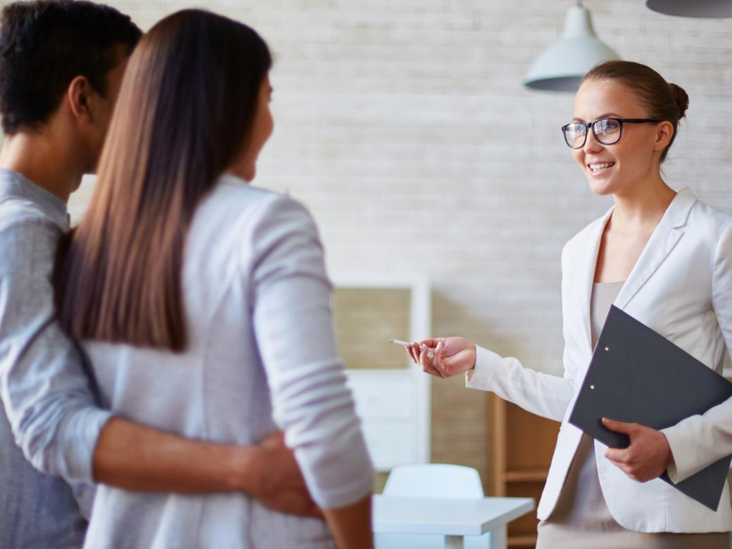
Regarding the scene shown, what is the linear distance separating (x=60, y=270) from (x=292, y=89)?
13.3ft

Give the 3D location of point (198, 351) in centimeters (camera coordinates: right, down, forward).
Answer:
(-20, 9, 109)

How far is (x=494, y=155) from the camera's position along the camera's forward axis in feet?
17.0

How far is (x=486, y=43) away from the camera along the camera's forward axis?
5203mm

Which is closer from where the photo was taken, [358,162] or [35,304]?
[35,304]

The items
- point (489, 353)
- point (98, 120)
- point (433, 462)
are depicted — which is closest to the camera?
point (98, 120)

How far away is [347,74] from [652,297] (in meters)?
3.59

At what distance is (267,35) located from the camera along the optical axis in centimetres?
513

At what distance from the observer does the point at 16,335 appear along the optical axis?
3.86ft

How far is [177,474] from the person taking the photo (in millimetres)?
1102

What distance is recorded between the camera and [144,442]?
1.11 m

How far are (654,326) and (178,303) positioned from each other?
1123mm

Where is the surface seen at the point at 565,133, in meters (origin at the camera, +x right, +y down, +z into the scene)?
(0.48, -0.34, 2.17)

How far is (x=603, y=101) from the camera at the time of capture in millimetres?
1969

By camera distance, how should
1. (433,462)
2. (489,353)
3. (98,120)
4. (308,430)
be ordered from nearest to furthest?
(308,430) < (98,120) < (489,353) < (433,462)

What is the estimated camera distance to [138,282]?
3.61 ft

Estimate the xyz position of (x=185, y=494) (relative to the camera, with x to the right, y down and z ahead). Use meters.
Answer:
(-0.22, 0.27, 1.12)

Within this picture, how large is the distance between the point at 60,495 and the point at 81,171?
52 cm

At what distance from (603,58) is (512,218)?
1.64m

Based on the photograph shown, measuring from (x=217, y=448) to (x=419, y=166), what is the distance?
420 cm

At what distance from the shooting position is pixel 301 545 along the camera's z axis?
1.12 m

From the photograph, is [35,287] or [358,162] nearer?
[35,287]
